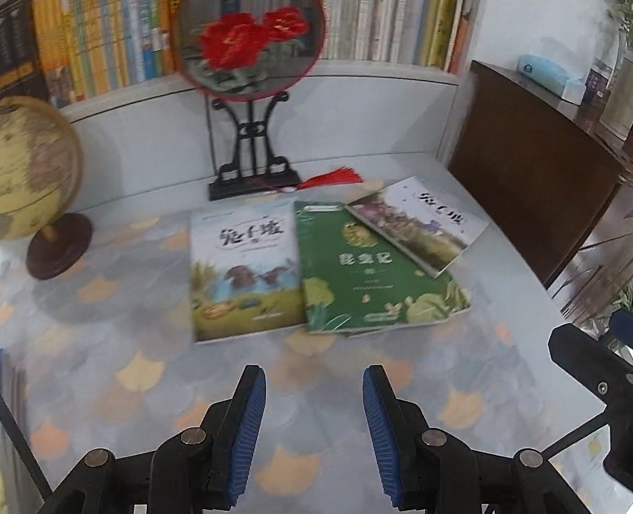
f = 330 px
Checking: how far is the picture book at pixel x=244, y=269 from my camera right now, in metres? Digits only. 0.400
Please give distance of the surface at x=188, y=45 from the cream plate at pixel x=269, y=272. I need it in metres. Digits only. No cream plate in this image.
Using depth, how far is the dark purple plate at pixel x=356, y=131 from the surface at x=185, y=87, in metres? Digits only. Not in this picture.
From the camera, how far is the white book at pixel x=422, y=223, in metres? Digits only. 0.476
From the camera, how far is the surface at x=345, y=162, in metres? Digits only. 0.605
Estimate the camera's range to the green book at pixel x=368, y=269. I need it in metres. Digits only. 0.406
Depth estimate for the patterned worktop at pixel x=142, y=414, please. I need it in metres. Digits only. 0.268
